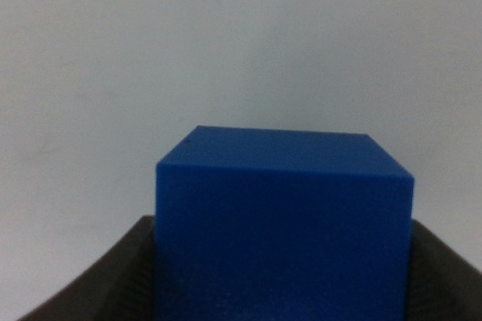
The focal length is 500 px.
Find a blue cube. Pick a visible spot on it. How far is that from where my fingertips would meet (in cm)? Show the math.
Where the fingertips would meet: pixel (271, 259), depth ≈ 11.9 cm
Blue cube: pixel (285, 202), depth ≈ 10.3 cm
Ahead = object depth - fingertip depth = 10.3 - 11.9 = -1.6 cm
Right of the fingertips ≈ 0.2 cm
Down from the fingertips ≈ -1.6 cm
Total distance = √(ahead² + right² + down²) = √((-1.6)² + 0.2² + (-1.6)²) = 2.3 cm
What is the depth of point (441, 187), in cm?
16.3
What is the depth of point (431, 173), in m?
0.16
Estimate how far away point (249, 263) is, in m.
0.10
